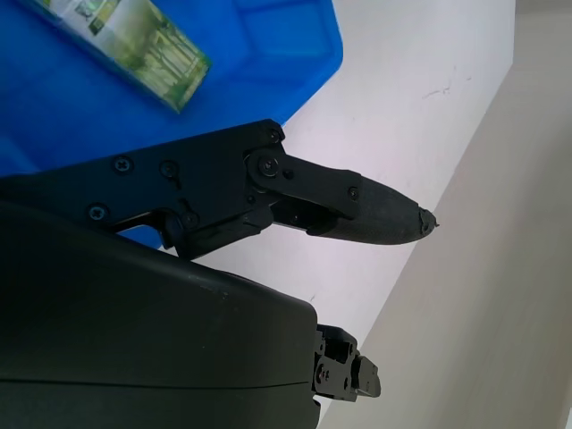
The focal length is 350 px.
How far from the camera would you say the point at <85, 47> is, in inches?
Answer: 7.1
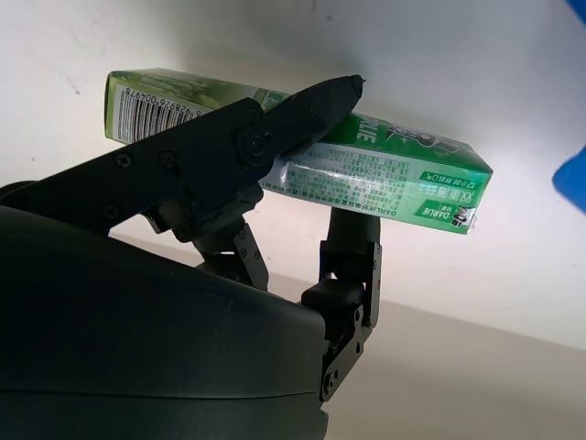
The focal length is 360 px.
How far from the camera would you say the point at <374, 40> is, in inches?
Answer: 5.6
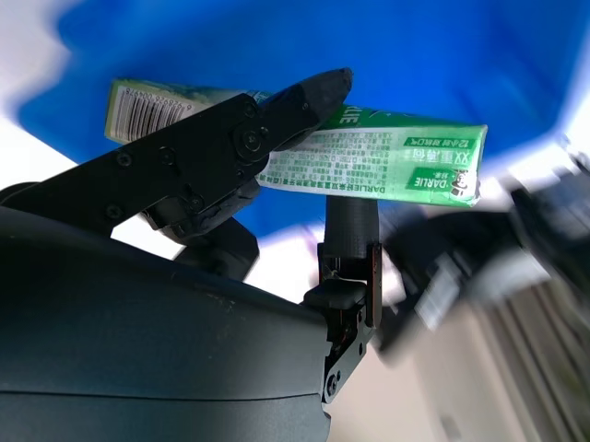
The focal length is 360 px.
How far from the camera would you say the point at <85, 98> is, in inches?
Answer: 9.0
